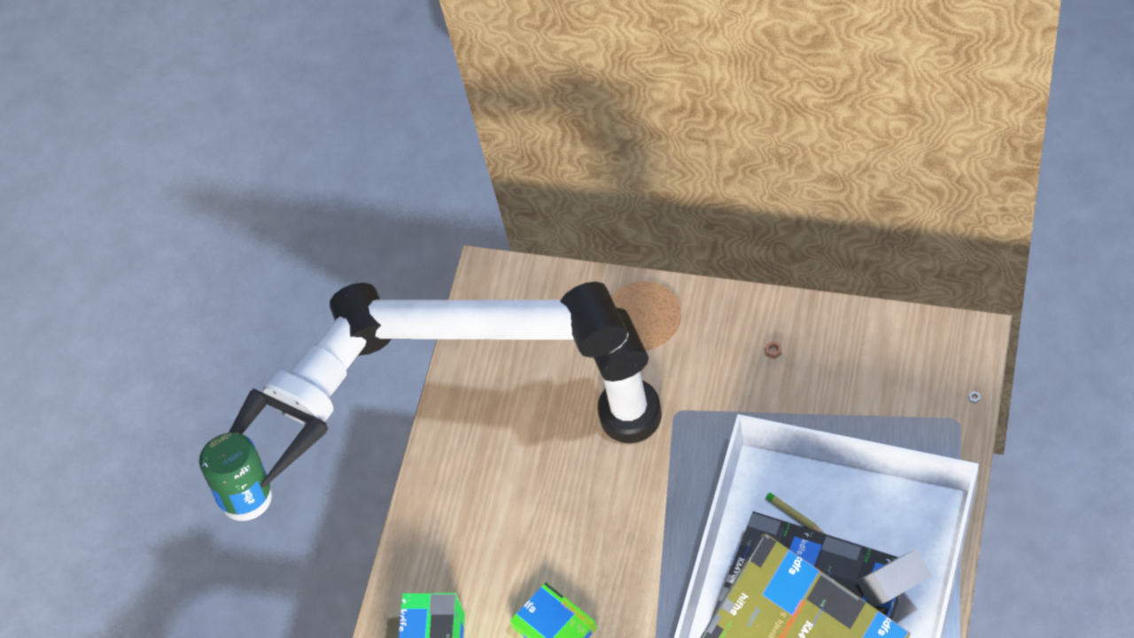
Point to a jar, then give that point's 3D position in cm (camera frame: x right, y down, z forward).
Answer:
(235, 476), at (-38.1, 18.1, 240.8)

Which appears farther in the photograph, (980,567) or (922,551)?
(980,567)

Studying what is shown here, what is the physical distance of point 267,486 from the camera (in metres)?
2.473

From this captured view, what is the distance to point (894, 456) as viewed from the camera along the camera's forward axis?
8.450 ft

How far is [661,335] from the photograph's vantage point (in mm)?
2759

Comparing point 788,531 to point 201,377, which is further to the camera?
point 201,377

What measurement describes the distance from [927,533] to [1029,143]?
0.509 m

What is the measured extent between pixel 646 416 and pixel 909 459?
0.337 meters

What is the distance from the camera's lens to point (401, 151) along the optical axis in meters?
3.863

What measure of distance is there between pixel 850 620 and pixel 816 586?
57 millimetres

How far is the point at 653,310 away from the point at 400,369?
95.0 cm

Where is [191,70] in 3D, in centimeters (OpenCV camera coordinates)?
(-71.9, -47.6, 401.8)

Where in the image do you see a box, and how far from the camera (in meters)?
[552,617], 2.559 meters

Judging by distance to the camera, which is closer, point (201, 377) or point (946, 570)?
point (946, 570)

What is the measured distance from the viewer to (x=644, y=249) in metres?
3.087

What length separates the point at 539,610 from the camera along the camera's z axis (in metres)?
2.565

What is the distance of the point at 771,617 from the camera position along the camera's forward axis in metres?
2.403

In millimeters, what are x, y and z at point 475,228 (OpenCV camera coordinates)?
(-164, -163, 3759)

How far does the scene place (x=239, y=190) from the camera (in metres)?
3.865
